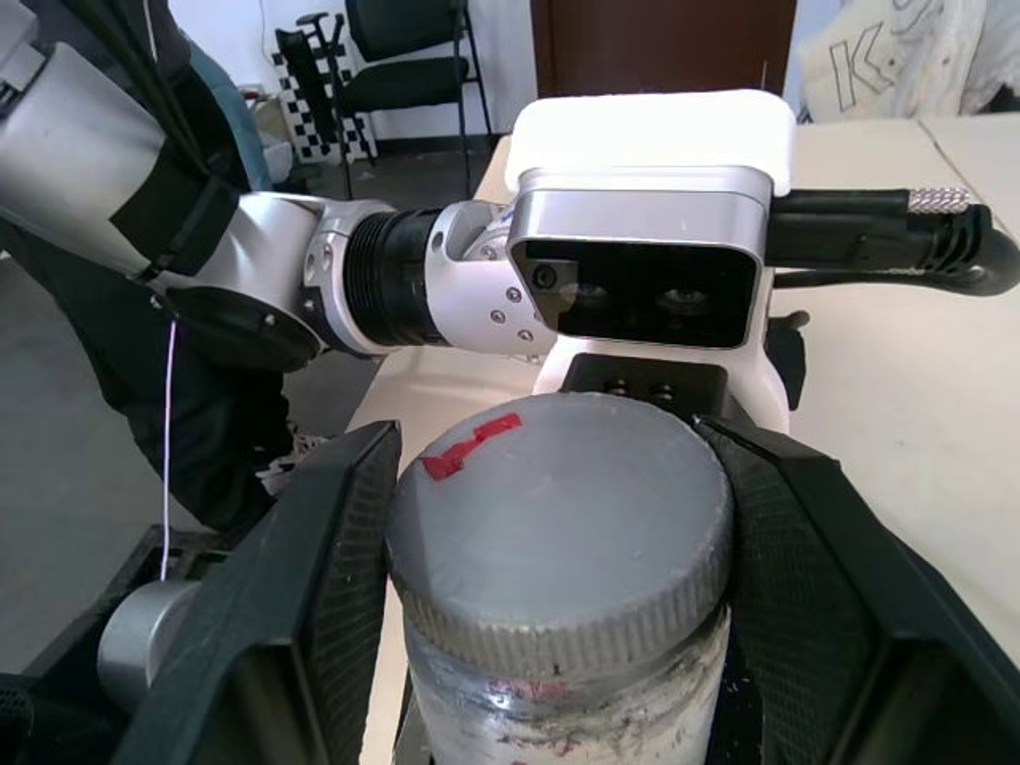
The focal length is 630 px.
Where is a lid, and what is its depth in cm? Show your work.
Location: (558, 542)
Endpoints: (388, 535), (729, 535)
Size in pixels = 729 - 388 = 341 px
Actual size ≈ 4.5 cm
Distance from the camera = focal length · actual size / size in pixels = 630 · 4.5 / 341 = 8.3 cm
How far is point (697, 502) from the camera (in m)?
0.082
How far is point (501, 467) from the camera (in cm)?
9.2
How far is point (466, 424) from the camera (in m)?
0.102
